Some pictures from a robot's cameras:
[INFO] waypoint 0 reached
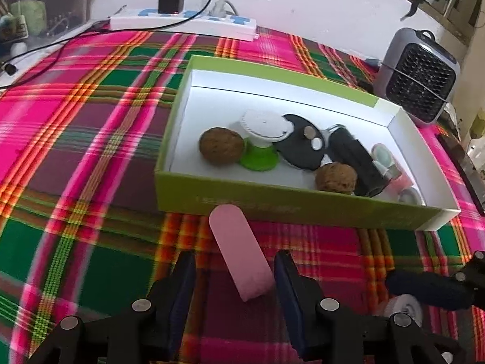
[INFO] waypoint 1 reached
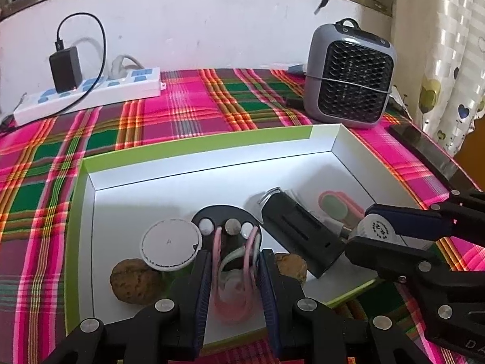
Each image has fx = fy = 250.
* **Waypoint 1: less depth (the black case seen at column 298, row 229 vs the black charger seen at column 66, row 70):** black case
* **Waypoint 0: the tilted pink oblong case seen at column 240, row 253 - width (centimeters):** 1.9
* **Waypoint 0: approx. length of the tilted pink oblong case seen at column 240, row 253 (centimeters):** 5.0
